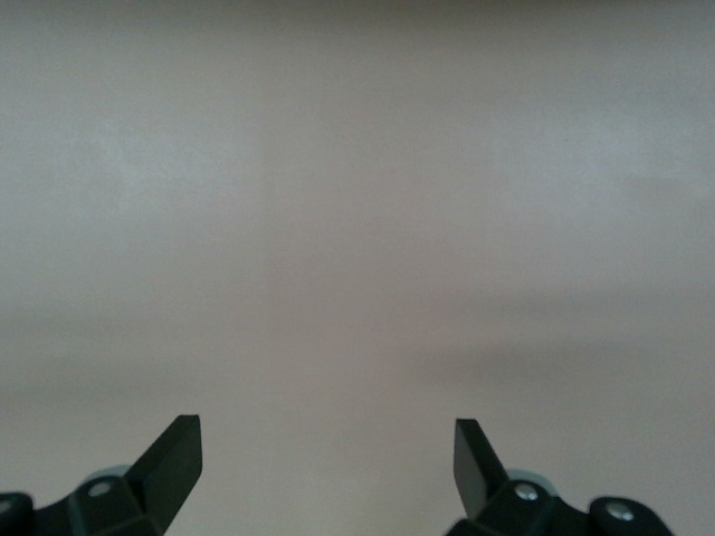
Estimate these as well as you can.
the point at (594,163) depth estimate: 0.55 m
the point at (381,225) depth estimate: 0.56 m
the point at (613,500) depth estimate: 0.10 m
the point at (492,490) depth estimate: 0.11 m
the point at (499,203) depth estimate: 0.56 m
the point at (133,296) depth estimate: 0.56 m
